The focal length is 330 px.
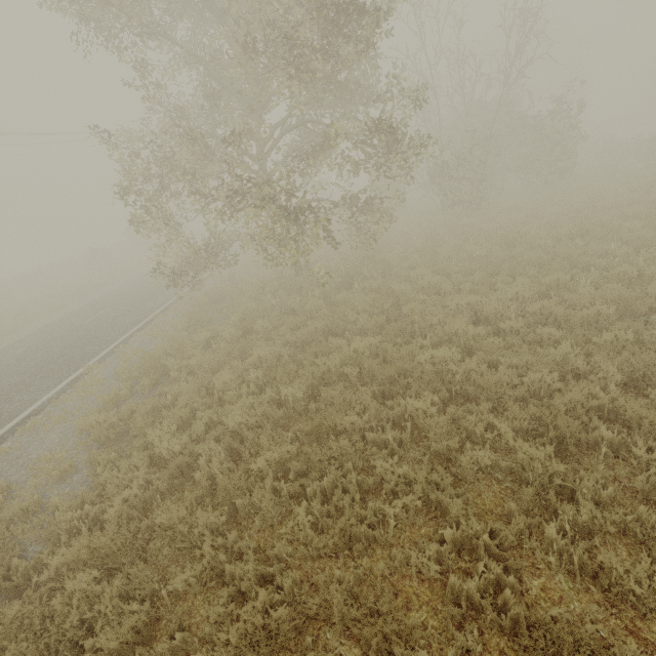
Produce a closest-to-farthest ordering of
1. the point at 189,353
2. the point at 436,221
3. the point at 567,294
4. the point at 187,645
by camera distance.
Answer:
the point at 187,645 < the point at 567,294 < the point at 189,353 < the point at 436,221

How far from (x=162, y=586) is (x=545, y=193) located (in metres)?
22.5

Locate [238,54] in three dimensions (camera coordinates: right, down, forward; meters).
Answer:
(-2.68, -8.16, 9.80)

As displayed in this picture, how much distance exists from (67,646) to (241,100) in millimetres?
13854

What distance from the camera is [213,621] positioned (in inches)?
135

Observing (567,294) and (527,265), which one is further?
(527,265)

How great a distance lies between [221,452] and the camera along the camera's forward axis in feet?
17.9

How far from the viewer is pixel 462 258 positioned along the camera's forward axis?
39.5 feet

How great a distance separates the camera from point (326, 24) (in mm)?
7578

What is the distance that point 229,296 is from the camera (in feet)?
44.6

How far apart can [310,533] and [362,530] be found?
65 cm

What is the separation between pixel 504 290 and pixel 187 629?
8.97m

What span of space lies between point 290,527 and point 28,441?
6.99 m

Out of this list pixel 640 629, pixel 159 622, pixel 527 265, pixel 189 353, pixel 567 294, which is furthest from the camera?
pixel 527 265

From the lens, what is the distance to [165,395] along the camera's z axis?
25.8 ft

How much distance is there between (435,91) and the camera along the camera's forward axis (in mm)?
17047

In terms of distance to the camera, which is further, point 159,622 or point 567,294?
point 567,294

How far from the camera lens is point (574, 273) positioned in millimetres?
9047

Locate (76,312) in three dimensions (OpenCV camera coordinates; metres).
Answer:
(-13.27, -0.84, 17.30)

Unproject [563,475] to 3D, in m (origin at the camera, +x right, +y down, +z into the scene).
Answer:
(2.89, 1.80, 4.02)

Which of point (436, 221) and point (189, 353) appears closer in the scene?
point (189, 353)

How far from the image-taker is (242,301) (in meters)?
12.8

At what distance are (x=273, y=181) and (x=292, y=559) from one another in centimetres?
863
